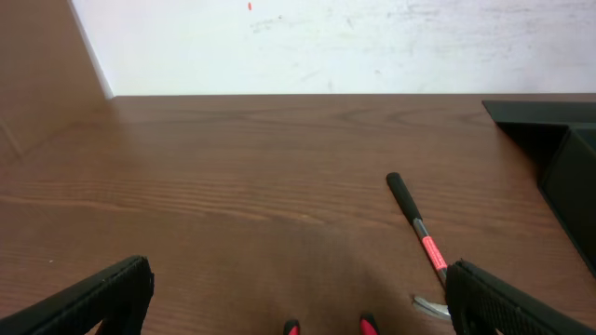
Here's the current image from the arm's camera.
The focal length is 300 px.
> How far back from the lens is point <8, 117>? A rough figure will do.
0.48 meters
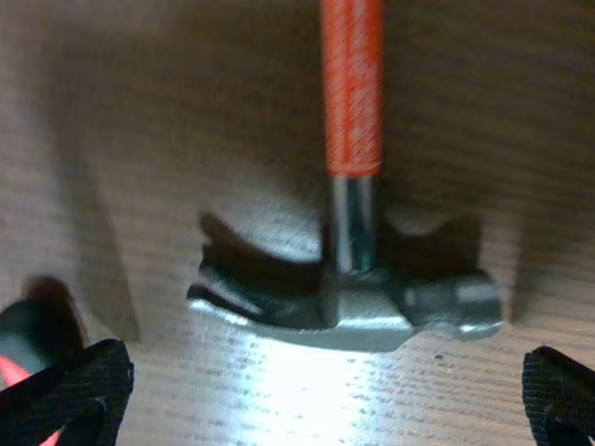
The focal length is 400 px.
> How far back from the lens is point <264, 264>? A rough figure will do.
0.10 meters
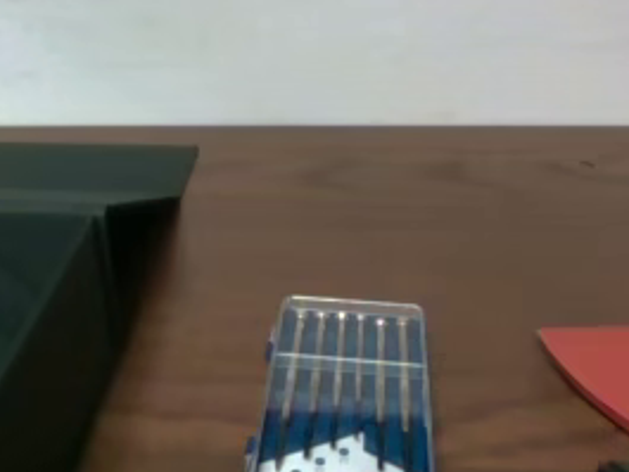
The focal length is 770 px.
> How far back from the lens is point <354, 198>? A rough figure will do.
0.51 meters
